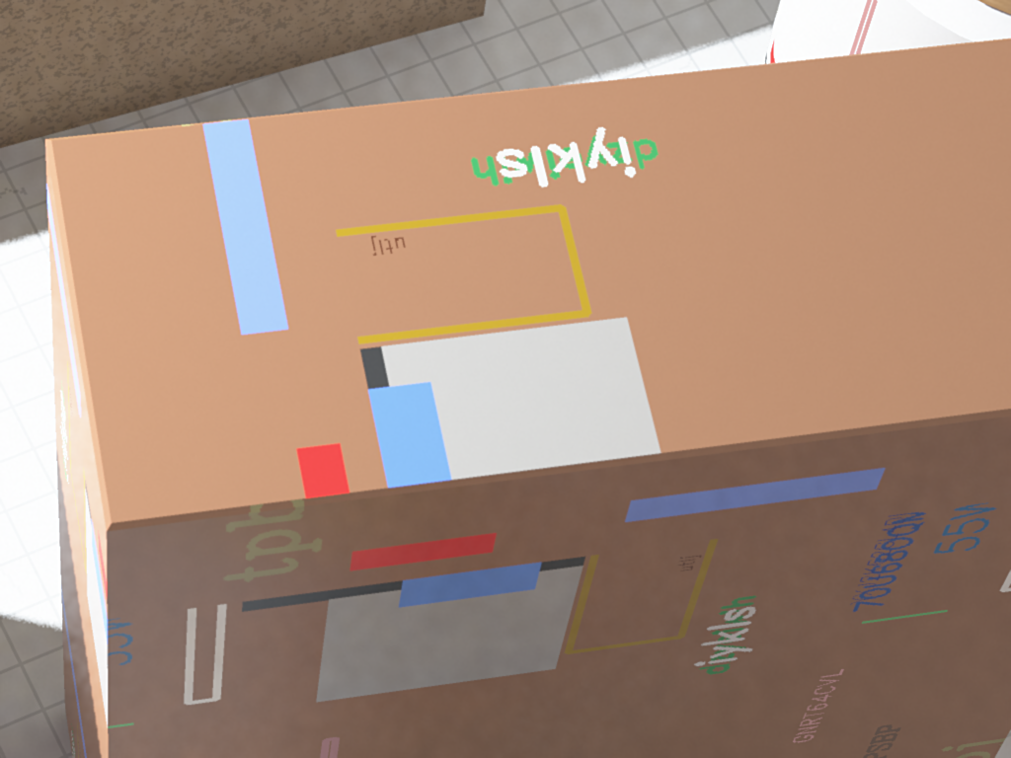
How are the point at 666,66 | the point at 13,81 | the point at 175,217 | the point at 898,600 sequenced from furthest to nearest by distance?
1. the point at 666,66
2. the point at 13,81
3. the point at 898,600
4. the point at 175,217

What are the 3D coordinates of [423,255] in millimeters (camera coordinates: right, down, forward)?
(-12, -18, 472)

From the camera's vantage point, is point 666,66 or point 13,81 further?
point 666,66

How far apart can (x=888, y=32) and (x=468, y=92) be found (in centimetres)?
14.3

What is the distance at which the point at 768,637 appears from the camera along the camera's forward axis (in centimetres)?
52.2

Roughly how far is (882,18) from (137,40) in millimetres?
173

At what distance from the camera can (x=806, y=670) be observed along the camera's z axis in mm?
537

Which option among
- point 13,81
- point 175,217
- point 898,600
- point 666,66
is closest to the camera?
point 175,217

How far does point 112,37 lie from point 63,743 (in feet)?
0.504

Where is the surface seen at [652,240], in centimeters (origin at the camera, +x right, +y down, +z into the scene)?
(2.2, -2.0, 47.8)

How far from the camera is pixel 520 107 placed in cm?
48.7

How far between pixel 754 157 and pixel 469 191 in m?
0.044

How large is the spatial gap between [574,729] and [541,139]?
0.356 ft

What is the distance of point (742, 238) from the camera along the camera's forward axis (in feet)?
1.573

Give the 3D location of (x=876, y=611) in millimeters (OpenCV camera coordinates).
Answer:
(59, 37, 521)

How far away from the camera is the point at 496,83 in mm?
737

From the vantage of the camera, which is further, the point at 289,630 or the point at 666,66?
the point at 666,66

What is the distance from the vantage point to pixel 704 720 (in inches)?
21.52

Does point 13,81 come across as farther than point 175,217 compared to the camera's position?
Yes

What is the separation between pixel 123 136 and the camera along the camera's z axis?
47.7 cm

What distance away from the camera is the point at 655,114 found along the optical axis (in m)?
0.489

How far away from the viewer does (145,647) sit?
1.574 ft

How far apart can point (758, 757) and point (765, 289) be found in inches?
4.74
